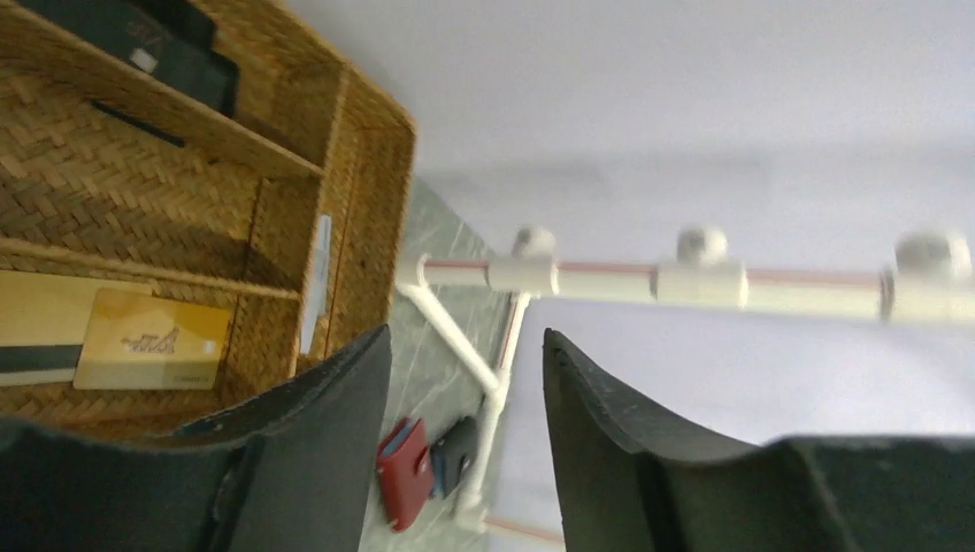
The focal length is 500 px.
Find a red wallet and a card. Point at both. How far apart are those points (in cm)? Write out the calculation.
Red wallet: pixel (404, 468), depth ≈ 53.6 cm
Card: pixel (153, 338), depth ≈ 29.2 cm
Offset in the image plane ≈ 20.2 cm
Depth offset = 53.6 − 29.2 = 24.4 cm
Total distance = √(offset in the image plane² + depth offset²) = √(20.2² + 24.4²) = 31.7 cm
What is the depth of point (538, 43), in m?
0.343
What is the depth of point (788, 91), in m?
0.349
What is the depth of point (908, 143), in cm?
38.4
